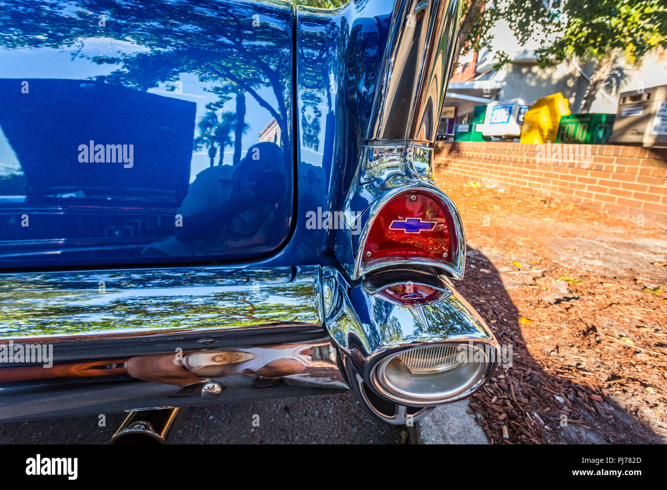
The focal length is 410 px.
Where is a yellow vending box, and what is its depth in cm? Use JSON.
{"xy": [544, 119], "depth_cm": 372.7}
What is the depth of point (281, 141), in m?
0.63
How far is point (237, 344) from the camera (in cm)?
51.7
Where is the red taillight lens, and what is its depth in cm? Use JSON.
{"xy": [409, 229], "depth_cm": 56.2}
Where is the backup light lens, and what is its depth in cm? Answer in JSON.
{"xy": [431, 373], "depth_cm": 54.1}
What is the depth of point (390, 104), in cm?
54.5
